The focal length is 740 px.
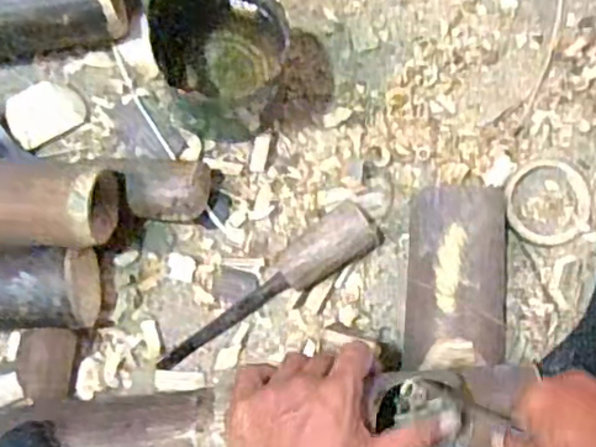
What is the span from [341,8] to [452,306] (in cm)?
28.6

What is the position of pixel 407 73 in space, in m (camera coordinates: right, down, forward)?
(0.096, -0.130, 0.640)

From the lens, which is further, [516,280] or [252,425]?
[516,280]

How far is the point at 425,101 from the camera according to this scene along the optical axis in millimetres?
636

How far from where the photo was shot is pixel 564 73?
2.084 feet

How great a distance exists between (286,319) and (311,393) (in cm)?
15.1

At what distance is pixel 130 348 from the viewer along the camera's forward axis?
619mm

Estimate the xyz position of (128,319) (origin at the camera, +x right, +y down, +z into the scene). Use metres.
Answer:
(-0.137, 0.079, 0.622)

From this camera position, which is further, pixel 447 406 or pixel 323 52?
pixel 323 52

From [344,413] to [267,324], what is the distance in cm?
16.8

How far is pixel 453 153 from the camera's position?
0.63m

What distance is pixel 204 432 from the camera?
20.16 inches

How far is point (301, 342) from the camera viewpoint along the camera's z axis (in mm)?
615

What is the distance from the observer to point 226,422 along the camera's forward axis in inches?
20.18

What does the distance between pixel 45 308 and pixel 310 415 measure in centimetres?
22.0

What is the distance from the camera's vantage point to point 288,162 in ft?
2.10

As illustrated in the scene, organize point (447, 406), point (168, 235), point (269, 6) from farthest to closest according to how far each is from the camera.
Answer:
1. point (168, 235)
2. point (269, 6)
3. point (447, 406)

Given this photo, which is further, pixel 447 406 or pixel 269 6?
pixel 269 6

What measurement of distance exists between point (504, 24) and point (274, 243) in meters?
0.28

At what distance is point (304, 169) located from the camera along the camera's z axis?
639 mm

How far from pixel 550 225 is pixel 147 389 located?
0.36 m

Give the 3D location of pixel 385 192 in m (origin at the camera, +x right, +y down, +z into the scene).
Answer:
(0.075, -0.027, 0.629)

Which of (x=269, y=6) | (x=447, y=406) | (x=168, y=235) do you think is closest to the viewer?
(x=447, y=406)
